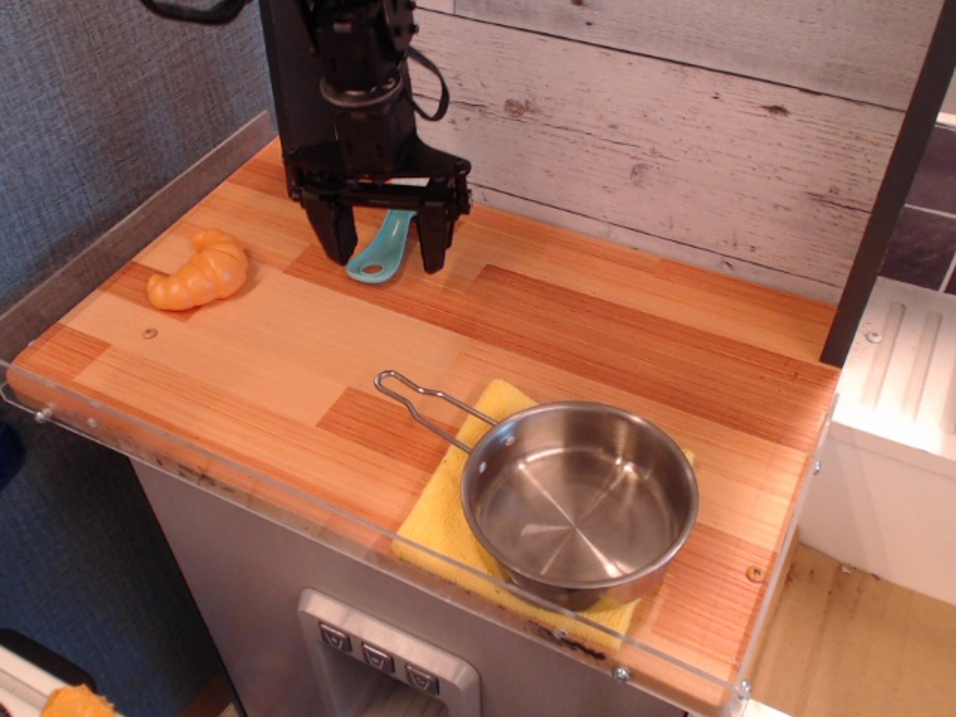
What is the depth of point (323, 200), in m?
0.490
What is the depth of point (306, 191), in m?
0.490
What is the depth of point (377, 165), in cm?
47.0
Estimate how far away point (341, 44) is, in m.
0.423
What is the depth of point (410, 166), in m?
0.475
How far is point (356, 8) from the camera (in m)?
0.429
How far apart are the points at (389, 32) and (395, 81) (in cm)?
3.3
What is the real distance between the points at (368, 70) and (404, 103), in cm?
4.7
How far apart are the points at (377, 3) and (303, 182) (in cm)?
10.7
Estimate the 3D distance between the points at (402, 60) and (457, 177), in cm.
6.8
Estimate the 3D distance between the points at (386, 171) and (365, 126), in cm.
2.7
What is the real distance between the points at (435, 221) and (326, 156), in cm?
6.8
